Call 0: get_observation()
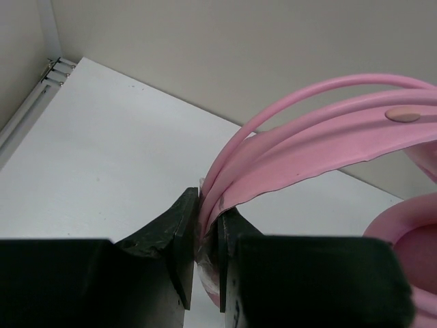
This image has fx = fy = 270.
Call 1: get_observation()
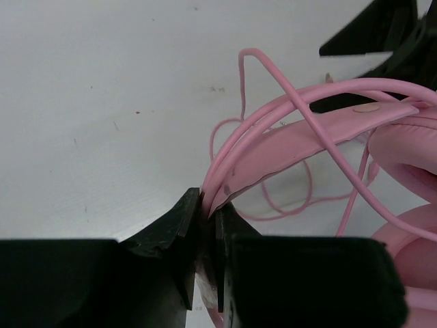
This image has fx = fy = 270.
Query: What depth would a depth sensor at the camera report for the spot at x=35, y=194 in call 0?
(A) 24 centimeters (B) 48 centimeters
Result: B
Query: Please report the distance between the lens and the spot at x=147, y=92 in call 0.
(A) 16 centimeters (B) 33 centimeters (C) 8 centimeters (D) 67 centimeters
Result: D
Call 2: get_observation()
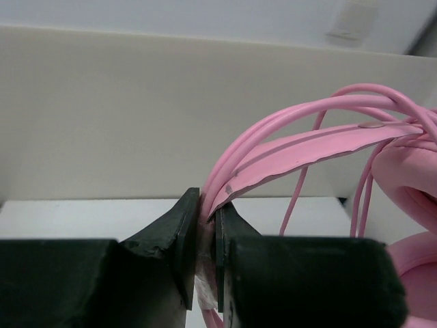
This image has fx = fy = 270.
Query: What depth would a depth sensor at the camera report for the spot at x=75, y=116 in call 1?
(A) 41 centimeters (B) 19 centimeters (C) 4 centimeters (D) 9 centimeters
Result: A
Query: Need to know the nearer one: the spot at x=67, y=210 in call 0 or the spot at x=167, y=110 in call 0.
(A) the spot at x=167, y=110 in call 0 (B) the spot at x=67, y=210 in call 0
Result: B
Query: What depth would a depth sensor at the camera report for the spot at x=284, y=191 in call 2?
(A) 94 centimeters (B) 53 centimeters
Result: A
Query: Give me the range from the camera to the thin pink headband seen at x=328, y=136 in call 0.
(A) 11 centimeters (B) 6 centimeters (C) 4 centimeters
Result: A
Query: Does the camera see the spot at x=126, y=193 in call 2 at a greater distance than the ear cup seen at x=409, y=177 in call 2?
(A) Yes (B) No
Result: A
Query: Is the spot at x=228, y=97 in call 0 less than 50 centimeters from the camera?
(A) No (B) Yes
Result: A
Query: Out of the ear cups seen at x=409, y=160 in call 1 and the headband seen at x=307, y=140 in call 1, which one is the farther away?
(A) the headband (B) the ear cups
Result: B
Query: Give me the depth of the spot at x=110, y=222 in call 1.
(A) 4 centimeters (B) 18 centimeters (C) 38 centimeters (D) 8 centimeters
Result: C
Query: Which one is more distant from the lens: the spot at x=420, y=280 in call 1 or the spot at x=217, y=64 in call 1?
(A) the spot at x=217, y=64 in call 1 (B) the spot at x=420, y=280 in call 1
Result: A
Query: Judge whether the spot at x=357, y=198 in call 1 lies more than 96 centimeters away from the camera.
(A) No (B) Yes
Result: A
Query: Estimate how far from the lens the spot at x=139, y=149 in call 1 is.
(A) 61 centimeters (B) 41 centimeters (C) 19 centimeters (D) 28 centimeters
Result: B
